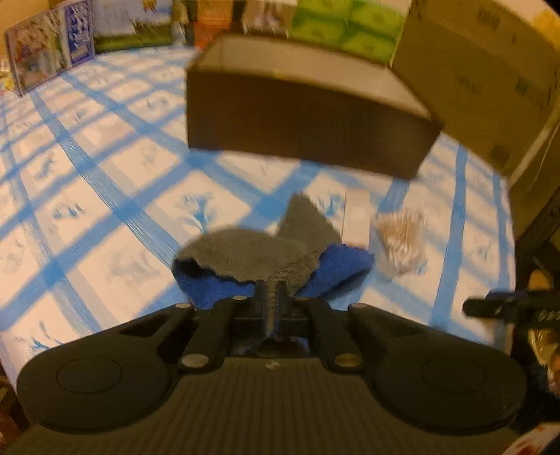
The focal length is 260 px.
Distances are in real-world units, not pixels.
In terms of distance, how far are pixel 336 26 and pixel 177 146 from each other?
0.494 m

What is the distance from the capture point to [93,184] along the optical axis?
0.267 meters

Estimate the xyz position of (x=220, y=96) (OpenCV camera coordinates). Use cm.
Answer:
(-5.9, -14.3, 26.9)

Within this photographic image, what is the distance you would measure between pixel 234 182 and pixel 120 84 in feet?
1.314

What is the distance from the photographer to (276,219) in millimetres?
282

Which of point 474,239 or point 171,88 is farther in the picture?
point 171,88

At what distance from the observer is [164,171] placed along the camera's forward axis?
0.978ft

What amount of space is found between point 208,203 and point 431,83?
58.1 cm

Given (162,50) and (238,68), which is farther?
(162,50)

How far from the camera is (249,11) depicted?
0.523 meters

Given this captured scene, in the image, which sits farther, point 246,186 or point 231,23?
point 231,23

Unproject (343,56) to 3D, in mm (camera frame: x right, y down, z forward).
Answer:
(140, -324, 425)

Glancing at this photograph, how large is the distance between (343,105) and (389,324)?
0.867ft

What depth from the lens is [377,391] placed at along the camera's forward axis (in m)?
0.047

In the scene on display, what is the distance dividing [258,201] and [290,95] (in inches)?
4.97

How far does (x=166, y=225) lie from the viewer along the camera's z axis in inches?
9.98

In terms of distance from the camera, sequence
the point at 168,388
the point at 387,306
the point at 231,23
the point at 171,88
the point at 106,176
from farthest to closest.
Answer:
1. the point at 231,23
2. the point at 171,88
3. the point at 106,176
4. the point at 387,306
5. the point at 168,388

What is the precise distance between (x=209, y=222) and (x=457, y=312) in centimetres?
30.8

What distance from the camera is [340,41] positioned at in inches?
20.25

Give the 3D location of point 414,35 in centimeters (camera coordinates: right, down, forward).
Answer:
(33.0, -43.4, 42.1)

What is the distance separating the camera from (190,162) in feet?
1.030

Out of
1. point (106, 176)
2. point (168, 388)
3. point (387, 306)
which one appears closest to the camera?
point (168, 388)

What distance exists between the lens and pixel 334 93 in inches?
10.41
